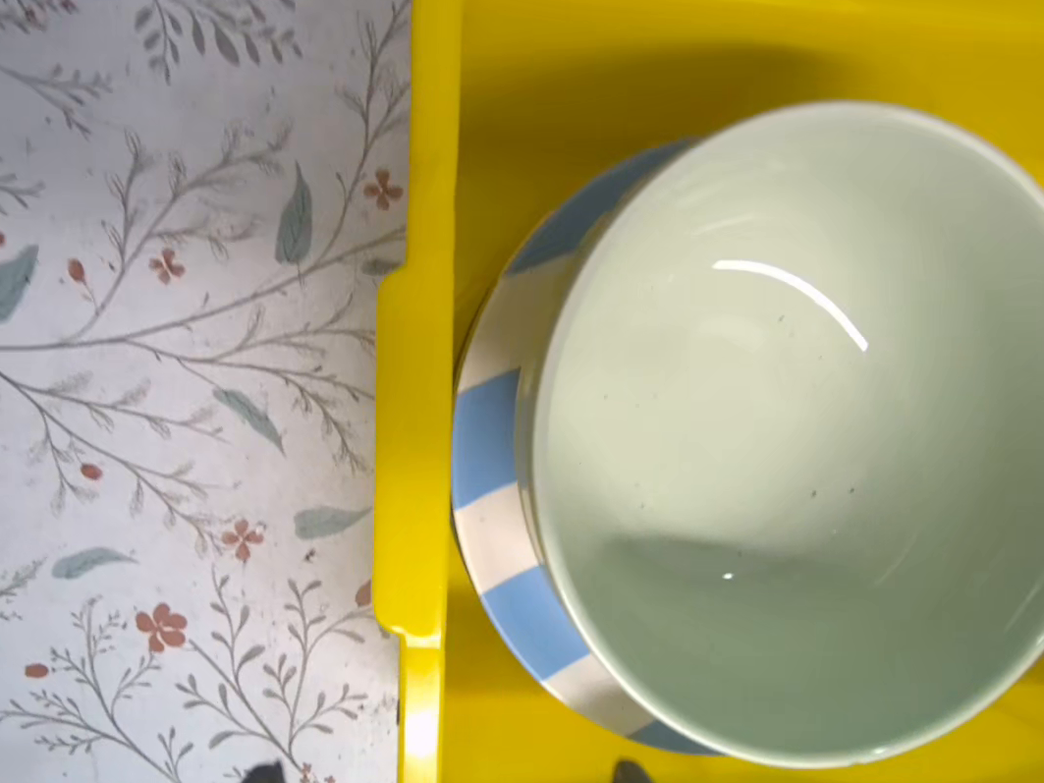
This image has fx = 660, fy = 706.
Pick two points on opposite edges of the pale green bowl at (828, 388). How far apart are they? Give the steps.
True size: about 15.2 cm
Edge pixels: (693, 738), (962, 131)
Size in pixels = sqrt((962 - 693)^2 + (738 - 131)^2) = 664 px
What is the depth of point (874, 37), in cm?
18.2
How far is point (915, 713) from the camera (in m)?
0.173
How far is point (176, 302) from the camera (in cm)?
25.5
